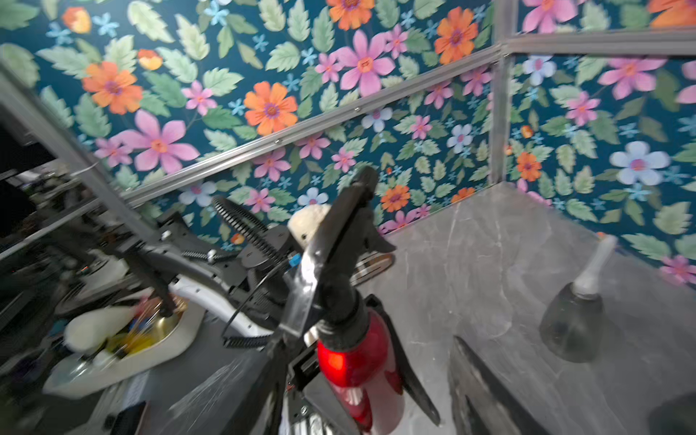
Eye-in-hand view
Which is at a greater distance from the camera, the point at 638,247 or the point at 645,134?
1. the point at 645,134
2. the point at 638,247
2.
Not the pixel distance, the real one: how far is the point at 182,335 from the point at 393,95?
1. 268.5 cm
2. 147.8 cm
3. 487.9 cm
4. 81.3 cm
4.
From this vantage point, how far off is the point at 583,199?
1. 61.3 cm
2. 38.0 cm
1.
Depth to the point at 182,335, please.
1. 65.1 cm
2. 126.8 cm
3. 33.4 cm
1.
What depth does the camera see the point at 251,173 at?
1. 63.2 cm
2. 32.1 cm
1.
